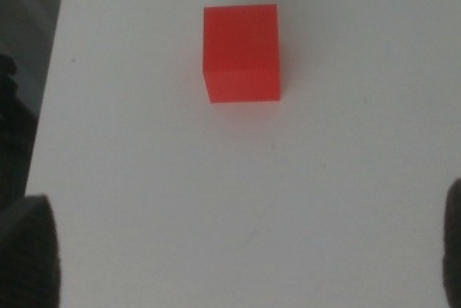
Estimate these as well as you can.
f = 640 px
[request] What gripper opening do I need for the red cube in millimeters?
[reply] about 50 millimeters
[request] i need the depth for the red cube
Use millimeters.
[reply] about 414 millimeters
